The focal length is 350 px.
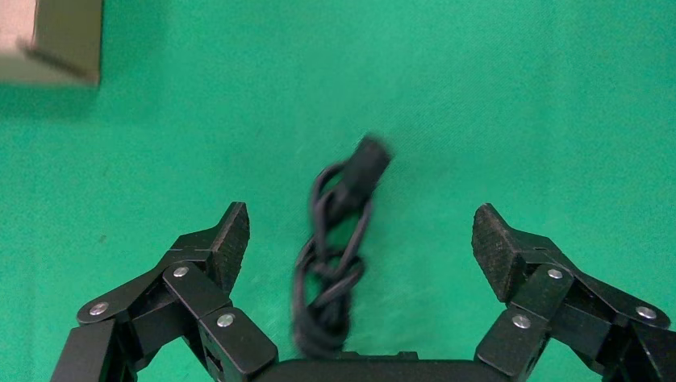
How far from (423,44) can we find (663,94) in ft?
0.535

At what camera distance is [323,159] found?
0.234 metres

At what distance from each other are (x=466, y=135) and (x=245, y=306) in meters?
0.187

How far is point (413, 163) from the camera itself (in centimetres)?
23.3

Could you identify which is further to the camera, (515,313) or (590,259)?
(590,259)

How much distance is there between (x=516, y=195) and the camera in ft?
0.759

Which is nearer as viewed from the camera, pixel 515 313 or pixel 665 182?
pixel 515 313

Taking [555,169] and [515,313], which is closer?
[515,313]

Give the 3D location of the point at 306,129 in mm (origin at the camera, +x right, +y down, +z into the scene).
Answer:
(-21, -41, 234)

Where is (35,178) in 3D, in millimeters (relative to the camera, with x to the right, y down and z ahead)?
(-206, -9, 238)

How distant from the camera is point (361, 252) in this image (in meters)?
0.234

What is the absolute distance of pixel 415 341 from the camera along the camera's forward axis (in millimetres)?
233

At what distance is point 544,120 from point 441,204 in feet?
0.290

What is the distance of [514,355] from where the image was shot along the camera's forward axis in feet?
0.245

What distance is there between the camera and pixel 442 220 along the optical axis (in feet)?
0.761

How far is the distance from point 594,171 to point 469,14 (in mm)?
134

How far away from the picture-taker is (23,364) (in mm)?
237
